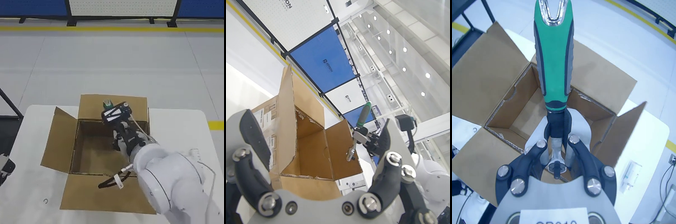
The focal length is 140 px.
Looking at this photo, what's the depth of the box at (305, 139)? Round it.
0.6 meters
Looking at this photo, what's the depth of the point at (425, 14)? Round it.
4.7 meters
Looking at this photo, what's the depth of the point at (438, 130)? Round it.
4.8 meters
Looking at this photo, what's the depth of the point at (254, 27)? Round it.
1.9 meters
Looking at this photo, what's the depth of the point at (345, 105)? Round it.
4.5 meters
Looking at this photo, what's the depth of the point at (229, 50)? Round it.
1.3 meters
